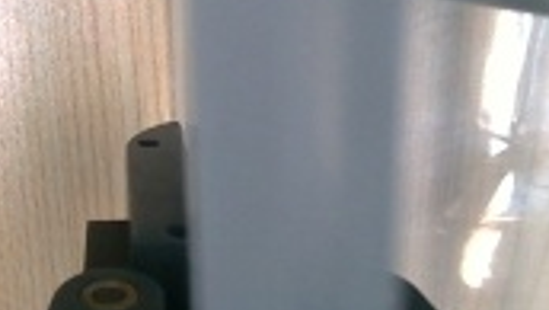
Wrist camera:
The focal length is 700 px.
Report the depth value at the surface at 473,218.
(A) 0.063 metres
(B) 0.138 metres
B
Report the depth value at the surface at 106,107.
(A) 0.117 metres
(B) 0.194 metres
A
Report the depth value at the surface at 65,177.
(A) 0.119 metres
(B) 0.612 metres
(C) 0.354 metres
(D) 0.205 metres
A
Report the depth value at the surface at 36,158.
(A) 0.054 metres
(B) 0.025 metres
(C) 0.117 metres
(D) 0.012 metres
C
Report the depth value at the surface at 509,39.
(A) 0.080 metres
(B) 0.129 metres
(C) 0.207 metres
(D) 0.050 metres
B
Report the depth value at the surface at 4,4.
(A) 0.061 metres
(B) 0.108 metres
B
